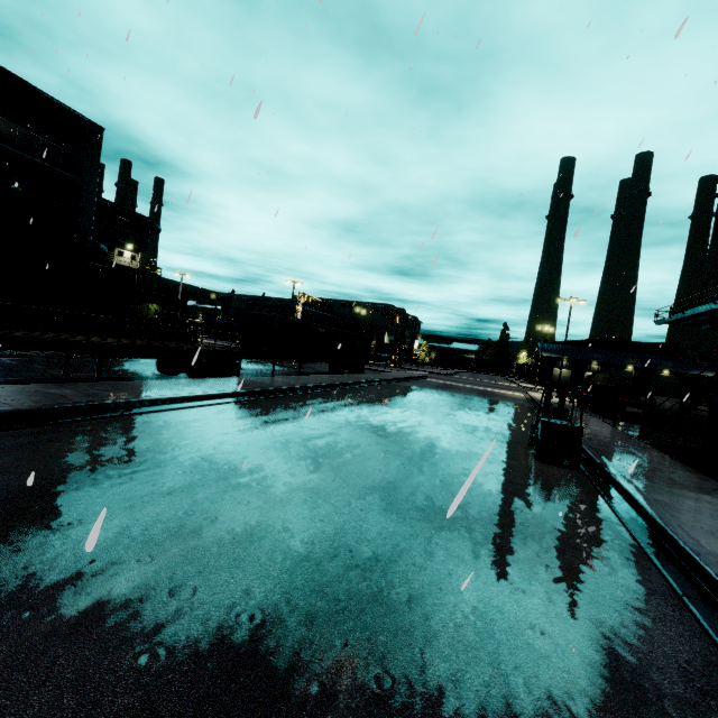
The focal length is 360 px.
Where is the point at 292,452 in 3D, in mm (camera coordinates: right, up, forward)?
(-1438, -2018, 7734)

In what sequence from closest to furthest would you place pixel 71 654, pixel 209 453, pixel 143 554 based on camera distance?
pixel 71 654, pixel 143 554, pixel 209 453

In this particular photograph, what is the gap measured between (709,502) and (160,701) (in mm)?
10075

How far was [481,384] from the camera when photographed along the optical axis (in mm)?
48031

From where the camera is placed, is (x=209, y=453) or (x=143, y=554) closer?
(x=143, y=554)

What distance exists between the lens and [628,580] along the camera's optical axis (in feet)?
14.8

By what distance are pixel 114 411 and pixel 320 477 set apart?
580cm

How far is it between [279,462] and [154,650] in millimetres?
4352

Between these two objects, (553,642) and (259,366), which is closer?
(553,642)

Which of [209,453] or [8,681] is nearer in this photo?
[8,681]

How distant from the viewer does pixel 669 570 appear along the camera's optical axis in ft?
15.7

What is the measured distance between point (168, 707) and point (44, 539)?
2557 mm

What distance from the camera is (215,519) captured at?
4578mm

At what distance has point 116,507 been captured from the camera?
14.9 feet

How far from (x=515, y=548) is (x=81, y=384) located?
38.7ft

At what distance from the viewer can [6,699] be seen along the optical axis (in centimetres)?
219

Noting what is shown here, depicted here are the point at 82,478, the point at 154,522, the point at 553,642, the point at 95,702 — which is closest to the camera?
the point at 95,702

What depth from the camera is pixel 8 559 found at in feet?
11.1

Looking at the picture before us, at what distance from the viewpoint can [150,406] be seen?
31.9 feet

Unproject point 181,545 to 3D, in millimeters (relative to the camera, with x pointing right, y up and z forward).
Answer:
(-1955, -2054, 3947)

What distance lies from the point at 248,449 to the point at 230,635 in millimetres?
4858

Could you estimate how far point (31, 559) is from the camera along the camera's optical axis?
3.42 metres

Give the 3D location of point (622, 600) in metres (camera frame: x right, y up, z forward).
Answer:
(2.99, -2.74, 4.07)
